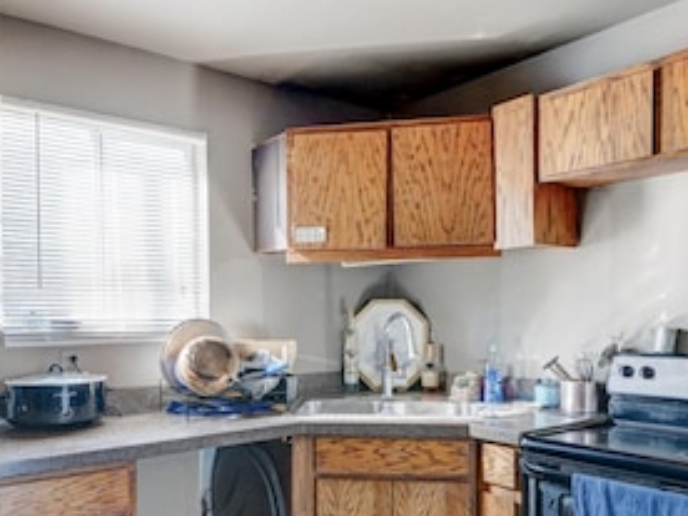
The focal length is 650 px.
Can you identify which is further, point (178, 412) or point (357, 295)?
point (357, 295)

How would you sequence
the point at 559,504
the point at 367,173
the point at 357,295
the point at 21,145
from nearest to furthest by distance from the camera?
the point at 559,504 → the point at 21,145 → the point at 367,173 → the point at 357,295

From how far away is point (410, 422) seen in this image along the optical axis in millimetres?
2425

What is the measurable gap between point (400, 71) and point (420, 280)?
106 cm

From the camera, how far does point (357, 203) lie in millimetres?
3013

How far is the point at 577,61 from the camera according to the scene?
296 cm

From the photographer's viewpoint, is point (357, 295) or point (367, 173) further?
point (357, 295)

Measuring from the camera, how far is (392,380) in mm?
3301

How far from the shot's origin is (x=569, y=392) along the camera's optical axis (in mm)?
2685

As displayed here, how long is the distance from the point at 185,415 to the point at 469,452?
113 centimetres

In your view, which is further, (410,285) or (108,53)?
(410,285)

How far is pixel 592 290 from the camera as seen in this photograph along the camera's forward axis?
2.82 m

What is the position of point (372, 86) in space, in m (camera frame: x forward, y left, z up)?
(3.50, -0.13, 0.87)

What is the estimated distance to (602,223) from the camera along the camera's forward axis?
282 centimetres

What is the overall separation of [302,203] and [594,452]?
1.64 metres

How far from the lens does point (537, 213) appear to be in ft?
8.91

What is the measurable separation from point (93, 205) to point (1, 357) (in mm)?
736

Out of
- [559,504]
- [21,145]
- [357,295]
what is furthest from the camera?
[357,295]

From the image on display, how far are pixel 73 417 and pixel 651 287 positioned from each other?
87.9 inches

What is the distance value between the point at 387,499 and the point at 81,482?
113 cm

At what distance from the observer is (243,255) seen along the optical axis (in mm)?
3189

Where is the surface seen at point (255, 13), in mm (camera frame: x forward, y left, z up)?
(2628, 358, 936)

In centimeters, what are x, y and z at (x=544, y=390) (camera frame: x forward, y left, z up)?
(279, -84, -58)
